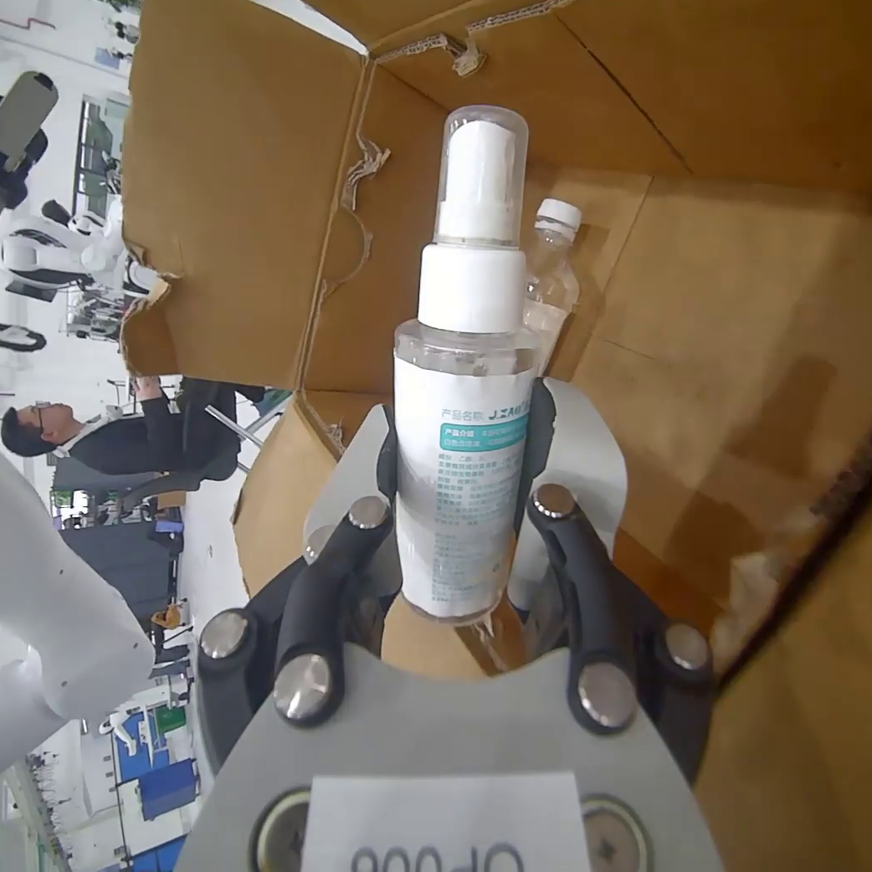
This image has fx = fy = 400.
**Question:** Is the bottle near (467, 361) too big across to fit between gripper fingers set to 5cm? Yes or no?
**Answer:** no

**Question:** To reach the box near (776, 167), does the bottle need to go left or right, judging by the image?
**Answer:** right

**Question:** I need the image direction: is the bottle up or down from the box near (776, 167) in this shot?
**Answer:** down

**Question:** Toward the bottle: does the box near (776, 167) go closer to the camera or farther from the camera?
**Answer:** closer

